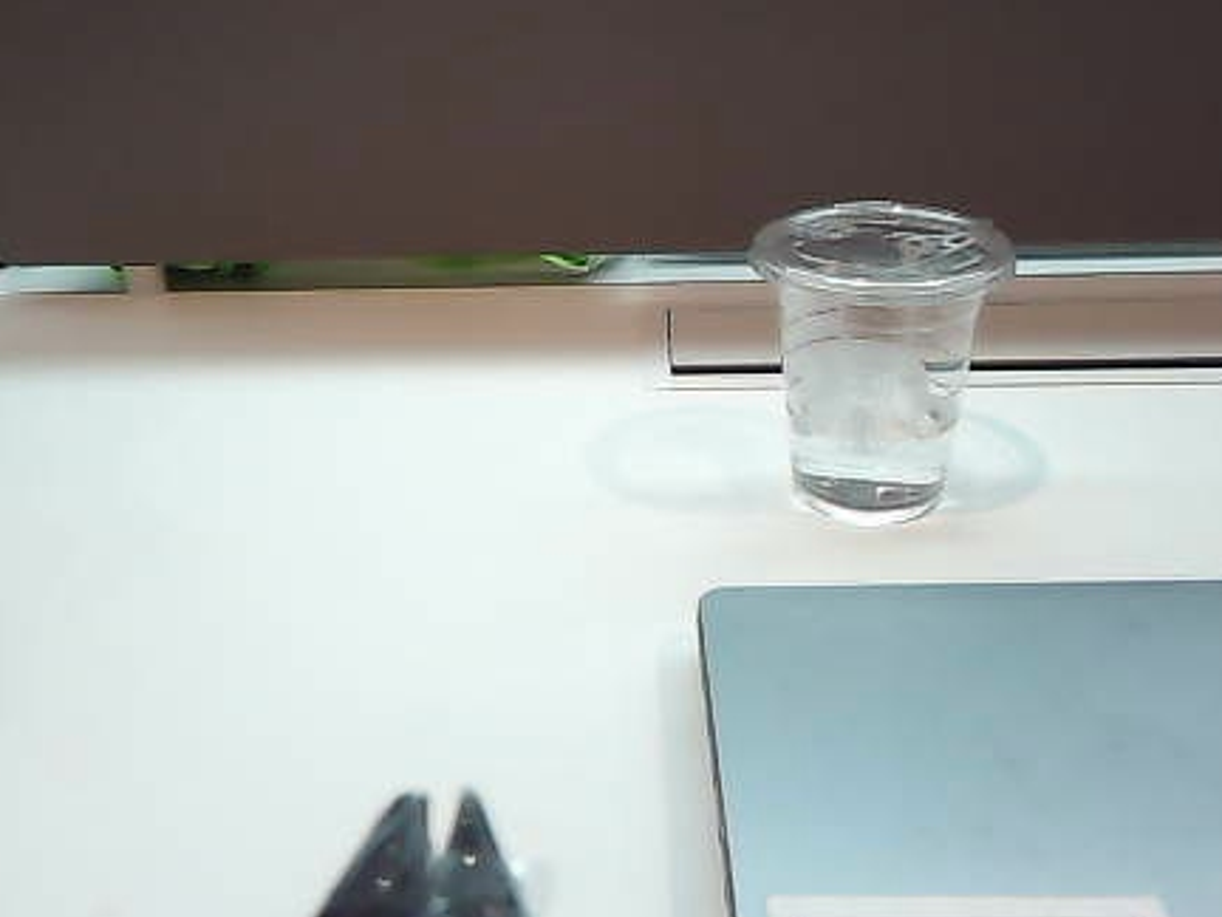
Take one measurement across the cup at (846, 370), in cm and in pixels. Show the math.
True span ≈ 12.2 cm
Edges: (806, 502), (897, 205)
Span in the image = √((897 − 806)² + (502 − 205)²) = 311 px
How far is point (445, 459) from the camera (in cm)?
55.6
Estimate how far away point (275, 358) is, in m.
0.671
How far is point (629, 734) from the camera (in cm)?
38.5
